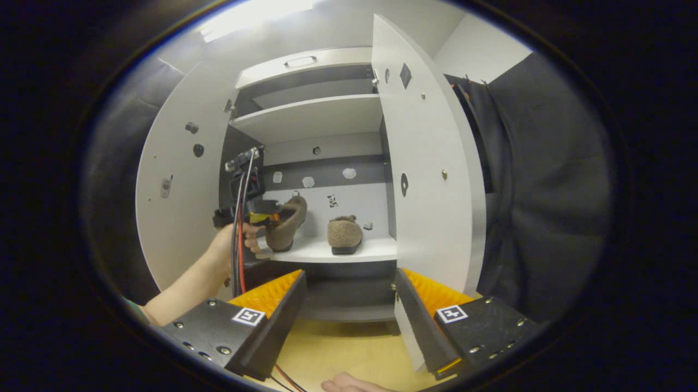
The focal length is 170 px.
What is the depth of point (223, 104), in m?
0.351
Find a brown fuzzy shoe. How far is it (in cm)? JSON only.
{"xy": [345, 234], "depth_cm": 38.4}
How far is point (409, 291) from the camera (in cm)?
10.5
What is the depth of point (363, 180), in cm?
64.3
